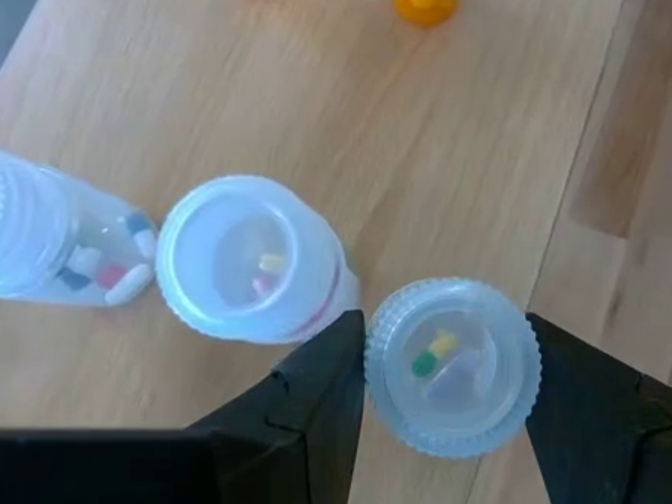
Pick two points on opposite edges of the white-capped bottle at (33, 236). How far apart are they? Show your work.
Physical size ~ 3.2 cm
Opposite edges: (28, 298), (40, 167)
Size in the image = sqrt((40 - 28)**2 + (298 - 167)**2) = 132 px
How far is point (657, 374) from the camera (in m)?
0.281
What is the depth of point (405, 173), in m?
0.156
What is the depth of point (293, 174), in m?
0.158
